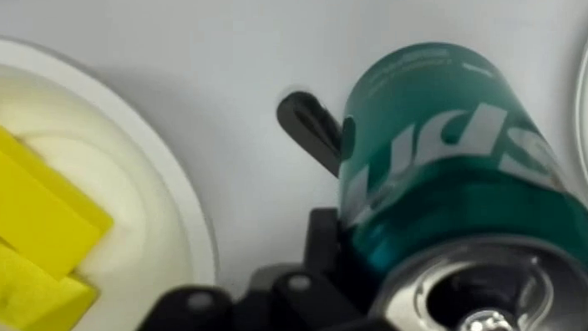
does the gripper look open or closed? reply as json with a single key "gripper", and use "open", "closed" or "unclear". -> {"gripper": "unclear"}
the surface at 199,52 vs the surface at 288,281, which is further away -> the surface at 199,52
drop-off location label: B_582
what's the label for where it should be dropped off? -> B_582
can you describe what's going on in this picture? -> a green soda can with white lettering is lying on a pale surface, with its opened top facing the camera and black gripper parts right beside it. on the left there's a white bowl or plate holding yellow blocks. a bit of another round, light-colored rim shows at the right edge.
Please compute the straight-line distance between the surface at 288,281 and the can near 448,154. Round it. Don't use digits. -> five centimetres
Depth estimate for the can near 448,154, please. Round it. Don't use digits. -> fourteen centimetres
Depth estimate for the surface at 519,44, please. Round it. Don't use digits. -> twenty-three centimetres
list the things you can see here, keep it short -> green can, white bowl or plate, yellow blocks, black gripper parts, part of a round rim
